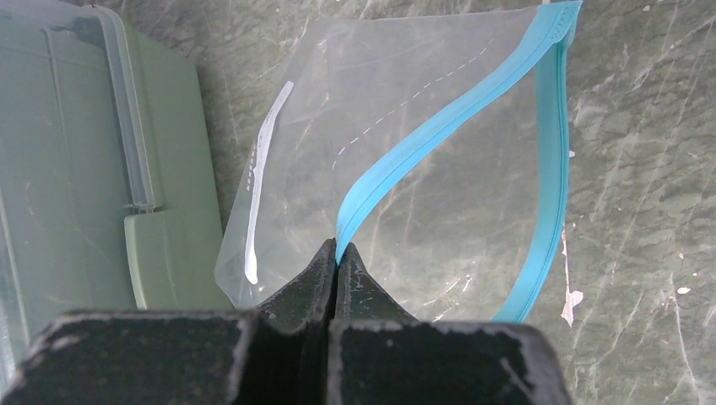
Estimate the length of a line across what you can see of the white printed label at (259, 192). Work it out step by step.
Actual size ~ 19.5 cm
Edges: (245, 274), (277, 96)
Apparent size = sqrt((277 - 245)**2 + (274 - 96)**2) = 181 px
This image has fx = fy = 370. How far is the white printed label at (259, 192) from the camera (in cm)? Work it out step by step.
Depth = focal length * actual size / apparent size = 370 * 19.5 / 181 = 39.9 cm
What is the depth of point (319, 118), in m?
0.36
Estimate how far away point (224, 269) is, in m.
0.40
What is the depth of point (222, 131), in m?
0.40
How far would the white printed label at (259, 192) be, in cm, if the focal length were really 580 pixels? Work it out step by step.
Depth = focal length * actual size / apparent size = 580 * 19.5 / 181 = 62.5 cm
